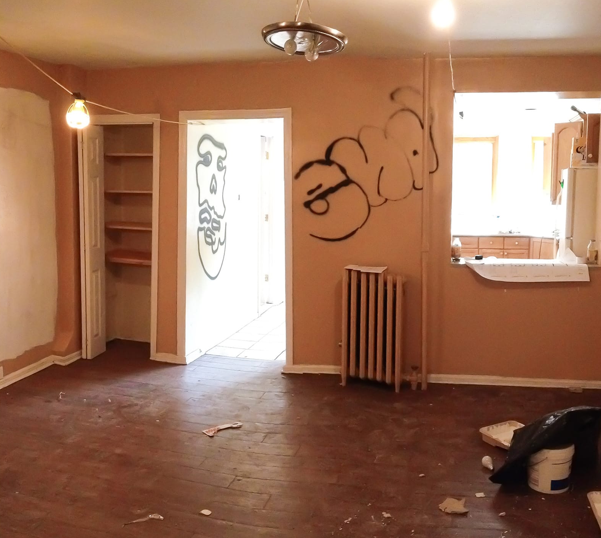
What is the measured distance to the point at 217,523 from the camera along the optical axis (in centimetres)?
245

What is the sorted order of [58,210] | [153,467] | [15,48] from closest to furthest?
[153,467] < [15,48] < [58,210]

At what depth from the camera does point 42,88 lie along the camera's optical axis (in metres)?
4.28

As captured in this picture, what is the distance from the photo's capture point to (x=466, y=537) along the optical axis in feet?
7.71

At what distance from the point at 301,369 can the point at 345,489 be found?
171cm

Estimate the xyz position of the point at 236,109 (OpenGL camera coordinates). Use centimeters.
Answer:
(-48, 120, -433)

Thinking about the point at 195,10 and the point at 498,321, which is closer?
the point at 195,10

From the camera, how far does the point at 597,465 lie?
2903 mm

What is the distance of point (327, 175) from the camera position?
4.24 meters

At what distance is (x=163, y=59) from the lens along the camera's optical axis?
420 centimetres

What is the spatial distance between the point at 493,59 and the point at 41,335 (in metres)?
3.90

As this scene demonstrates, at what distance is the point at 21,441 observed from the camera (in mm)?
3222

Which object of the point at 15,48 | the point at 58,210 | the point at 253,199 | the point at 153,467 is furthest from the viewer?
the point at 253,199

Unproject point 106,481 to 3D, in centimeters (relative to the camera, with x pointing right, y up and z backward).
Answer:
(-94, -103, -280)

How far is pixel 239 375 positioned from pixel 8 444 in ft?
5.44

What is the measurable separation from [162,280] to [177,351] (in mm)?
586

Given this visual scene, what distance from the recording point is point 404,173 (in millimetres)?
4148

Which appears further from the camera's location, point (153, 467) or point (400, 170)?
point (400, 170)

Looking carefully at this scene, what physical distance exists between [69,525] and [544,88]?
384cm

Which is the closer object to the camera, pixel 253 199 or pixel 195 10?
pixel 195 10

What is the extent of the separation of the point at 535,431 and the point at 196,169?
3172 mm

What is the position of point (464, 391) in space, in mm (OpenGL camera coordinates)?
(1154, -864, -4041)

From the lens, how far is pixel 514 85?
3.98 metres
